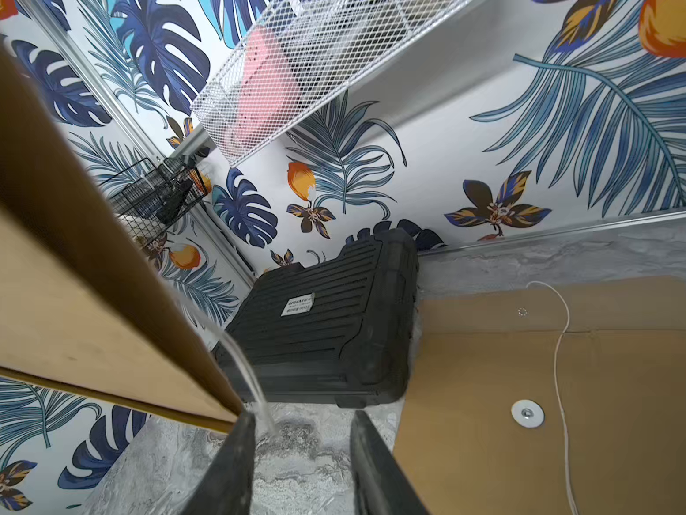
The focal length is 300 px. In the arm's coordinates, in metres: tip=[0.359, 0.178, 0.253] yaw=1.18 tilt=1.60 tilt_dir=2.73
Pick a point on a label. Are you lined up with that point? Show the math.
Label: pixel (298, 306)
Where the gripper would land if lowered straight down: below the picture
Gap right in the picture ~ -0.113 m
Gap up in the picture ~ 0.366 m
Picture right, in the arm's axes = (cos(yaw), sin(yaw)) = (cos(1.18), sin(1.18)) = (0.381, 0.925)
Picture up, in the arm's axes = (-sin(yaw), cos(yaw)) = (-0.925, 0.381)
Move = gap right * picture right + gap up * picture up = -0.113 * (0.381, 0.925) + 0.366 * (-0.925, 0.381) = (-0.382, 0.035) m
Goal = tip + move = (0.359, 0.178) + (-0.382, 0.035) = (-0.023, 0.213) m
Length of the move = sqrt((-0.382)**2 + 0.035**2) = 0.384 m
Lined up (within 0.02 m)? 0.384 >= 0.02, so no
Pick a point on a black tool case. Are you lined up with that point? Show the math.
Black tool case: pixel (330, 354)
Where the gripper would land if lowered straight down: below the picture
Gap right in the picture ~ -0.062 m
Gap up in the picture ~ 0.227 m
Picture right, in the arm's axes = (cos(yaw), sin(yaw)) = (cos(1.18), sin(1.18)) = (0.381, 0.925)
Picture up, in the arm's axes = (-sin(yaw), cos(yaw)) = (-0.925, 0.381)
Move = gap right * picture right + gap up * picture up = -0.062 * (0.381, 0.925) + 0.227 * (-0.925, 0.381) = (-0.234, 0.029) m
Goal = tip + move = (0.359, 0.178) + (-0.234, 0.029) = (0.125, 0.207) m
Length of the move = sqrt((-0.234)**2 + 0.029**2) = 0.236 m
Lined up (within 0.02 m)? 0.236 >= 0.02, so no
